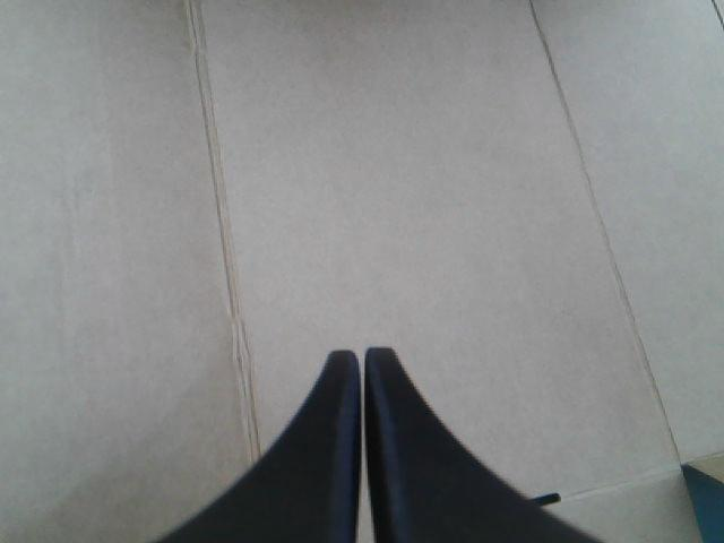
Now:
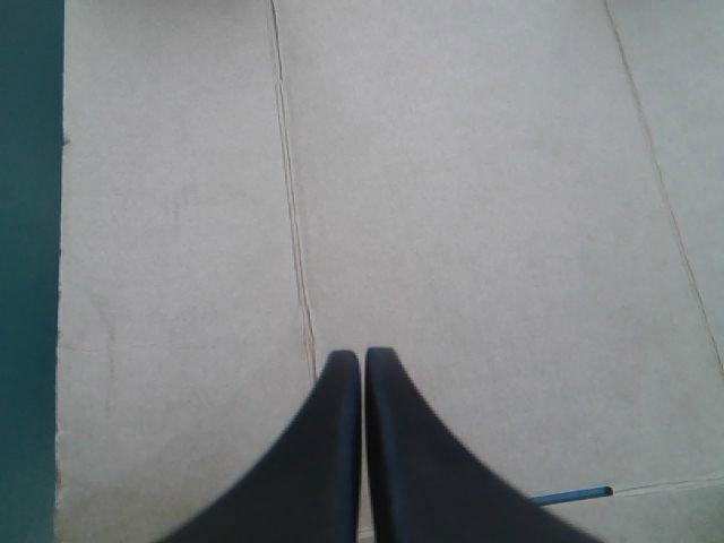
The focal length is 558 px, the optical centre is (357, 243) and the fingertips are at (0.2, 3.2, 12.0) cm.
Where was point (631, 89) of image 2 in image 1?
[561, 99]
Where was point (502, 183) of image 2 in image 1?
[447, 185]
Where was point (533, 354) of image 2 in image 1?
[482, 362]
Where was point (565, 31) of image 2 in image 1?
[500, 35]
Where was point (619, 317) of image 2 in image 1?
[560, 322]
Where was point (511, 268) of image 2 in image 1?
[459, 273]
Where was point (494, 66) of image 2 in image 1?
[435, 62]
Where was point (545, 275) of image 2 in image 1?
[491, 280]
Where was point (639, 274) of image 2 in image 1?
[576, 279]
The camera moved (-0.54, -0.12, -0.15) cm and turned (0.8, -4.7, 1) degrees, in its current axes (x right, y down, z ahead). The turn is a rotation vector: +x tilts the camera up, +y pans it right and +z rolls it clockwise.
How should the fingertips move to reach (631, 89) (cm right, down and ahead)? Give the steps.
Same point in image 1: (561, 99)
Lens distortion: small, but there's too little parallax to triangulate reliably
Depth by eye ≈ 29.3 cm
Right of the camera ≈ 14.2 cm
Down from the camera ≈ -8.0 cm
Offset = (right, down, depth) − fingertips = (14.2, -8.0, 29.3) − (0.2, 3.2, 12.0) = (14.0, -11.2, 17.3) cm
If I closed now, would that point be between the fingertips? no
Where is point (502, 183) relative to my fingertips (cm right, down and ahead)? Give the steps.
Same point in image 1: (447, 185)
Lens distortion: small
Without the rotation = (447, 185) rotated by (-0.8, 4.7, -1) degrees = (494, 190)
Shift in x = 494 − 502 = -8 px, too small to triangulate
Depth by eye ≈ 27.7 cm
Right of the camera = (x − centre x) × depth ÷ focal length = (502 − 357) × 27.7 ÷ 558 = 7.2 cm
Down from the camera = (y − centre y) × depth ÷ focal length = (183 − 243) × 27.7 ÷ 558 = -3.0 cm
Offset = (right, down, depth) − fingertips = (7.2, -3.0, 27.7) − (0.2, 3.2, 12.0) = (7.0, -6.2, 15.7) cm
If I closed now, would that point be between the fingertips? no
